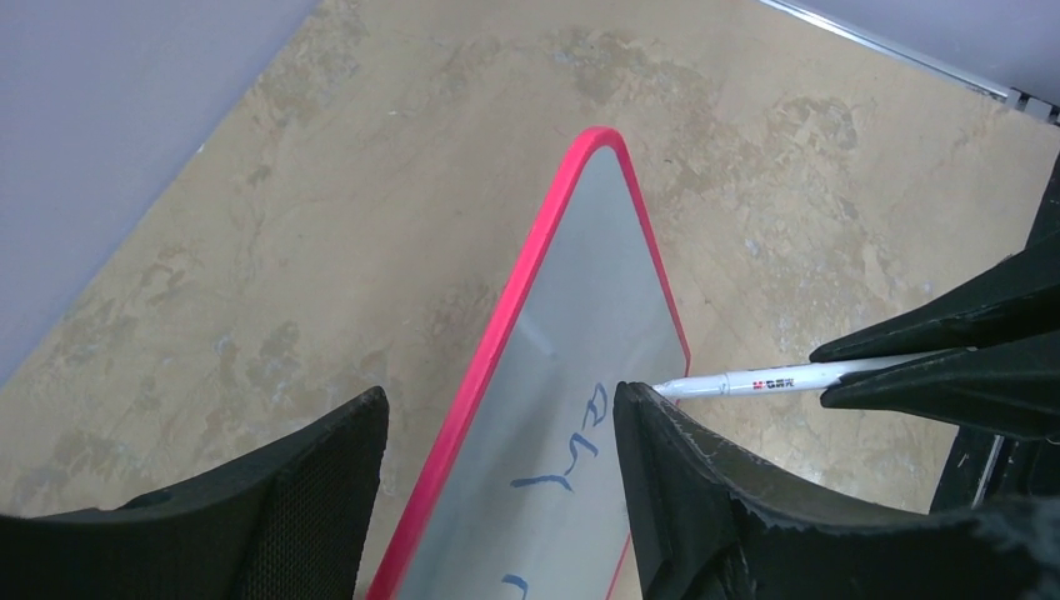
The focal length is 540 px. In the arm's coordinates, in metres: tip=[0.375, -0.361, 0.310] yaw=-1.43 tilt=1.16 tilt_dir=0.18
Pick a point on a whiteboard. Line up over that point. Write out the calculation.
Whiteboard: at (513, 528)
Going straight down, the gripper lands at: (513, 398)
Error right in the picture ≈ -0.003 m
Error up in the picture ≈ -0.039 m
Picture right, in the arm's axes = (cos(yaw), sin(yaw)) = (cos(-1.43), sin(-1.43)) = (0.140, -0.990)
Picture up, in the arm's axes = (-sin(yaw), cos(yaw)) = (0.990, 0.140)
Move = error right × picture right + error up × picture up = -0.003 × (0.140, -0.990) + (-0.039) × (0.990, 0.140) = (-0.039, -0.002) m
Goal = tip + move = (0.375, -0.361) + (-0.039, -0.002) = (0.336, -0.363) m
Length of the move = √((-0.039)² + (-0.002)²) = 0.039 m
Lined up to begin with (within 0.02 m)? 0.039 ≥ 0.02, so no
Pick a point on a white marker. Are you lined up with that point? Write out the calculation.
White marker: at (815, 375)
Going straight down, the gripper lands at: (513, 398)
Error right in the picture ≈ 0.109 m
Error up in the picture ≈ 0.016 m
Picture right, in the arm's axes = (cos(yaw), sin(yaw)) = (cos(-1.43), sin(-1.43)) = (0.140, -0.990)
Picture up, in the arm's axes = (-sin(yaw), cos(yaw)) = (0.990, 0.140)
Move = error right × picture right + error up × picture up = 0.109 × (0.140, -0.990) + 0.016 × (0.990, 0.140) = (0.031, -0.106) m
Goal = tip + move = (0.375, -0.361) + (0.031, -0.106) = (0.406, -0.467) m
Length of the move = √(0.031² + (-0.106)²) = 0.110 m
Lined up (within 0.02 m)? 0.110 ≥ 0.02, so no
